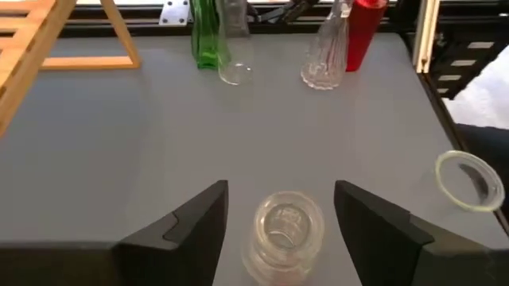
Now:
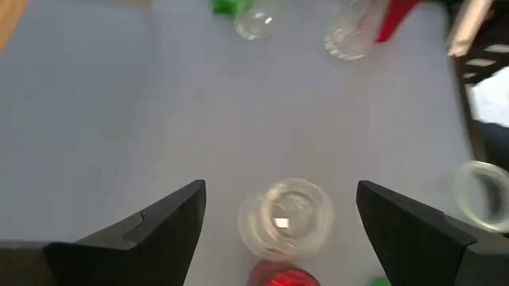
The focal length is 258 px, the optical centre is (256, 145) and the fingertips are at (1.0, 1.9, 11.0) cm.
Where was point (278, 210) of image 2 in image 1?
[273, 226]
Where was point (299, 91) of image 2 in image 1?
[286, 123]
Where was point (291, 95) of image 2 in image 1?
[279, 128]
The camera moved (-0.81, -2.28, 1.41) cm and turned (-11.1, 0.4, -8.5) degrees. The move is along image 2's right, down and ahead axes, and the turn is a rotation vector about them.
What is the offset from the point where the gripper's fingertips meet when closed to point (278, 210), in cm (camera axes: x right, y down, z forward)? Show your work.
Match in image 1: (273, 226)
Lens distortion: small
Without the rotation = (273, 226) rotated by (11.1, -0.4, 8.5) degrees = (262, 175)
Shift in y = 175 − 210 = -35 px
Pixels from centre = 175 − 145 = 30 px
Depth = (focal length × move down − pixels from centre × move ahead) ÷ shift = (258 × (-2.28) − 30 × 1.41) ÷ (-35) = (-588.24 − 42.3) ÷ (-35) = -630.54 ÷ (-35) = 18.0 cm
Right of the camera = (x − centre x) × depth ÷ focal length = (278 − 256) × 18.0 ÷ 258 = 1.5 cm
Down from the camera = (y − centre y) × depth ÷ focal length = (210 − 145) × 18.0 ÷ 258 = 4.5 cm
From the fingertips = (right, down, depth) − fingertips = (1.5, 4.5, 18.0) − (1.0, 1.9, 11.0) = (0.5, 2.6, 7.0) cm
Is that point where the fingertips would close? no
